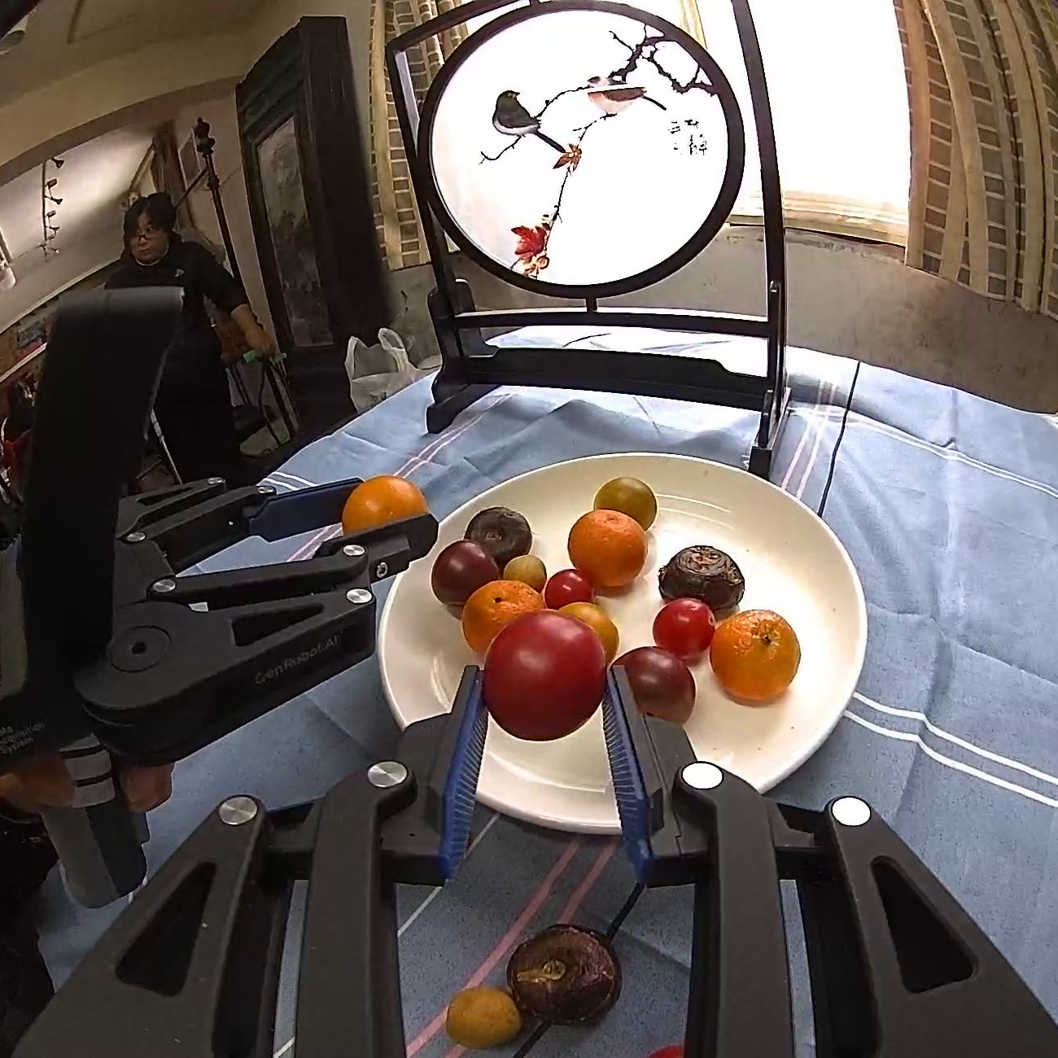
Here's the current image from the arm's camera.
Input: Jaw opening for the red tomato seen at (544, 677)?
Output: 1.1 inches
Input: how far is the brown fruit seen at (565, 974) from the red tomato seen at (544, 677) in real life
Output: 4.7 inches
